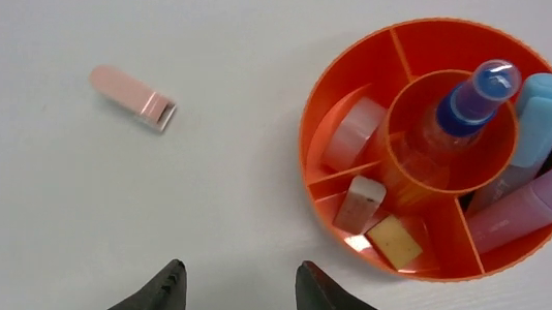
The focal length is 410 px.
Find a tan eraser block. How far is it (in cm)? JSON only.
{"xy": [394, 242], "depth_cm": 26.2}
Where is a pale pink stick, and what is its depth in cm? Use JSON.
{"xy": [529, 209], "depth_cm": 20.4}
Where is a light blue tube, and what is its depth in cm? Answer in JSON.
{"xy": [540, 125], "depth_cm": 18.3}
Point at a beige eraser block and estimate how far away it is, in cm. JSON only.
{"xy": [361, 204], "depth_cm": 23.9}
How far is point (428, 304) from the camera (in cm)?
29.4
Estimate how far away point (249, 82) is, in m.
0.338
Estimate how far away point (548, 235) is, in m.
0.203
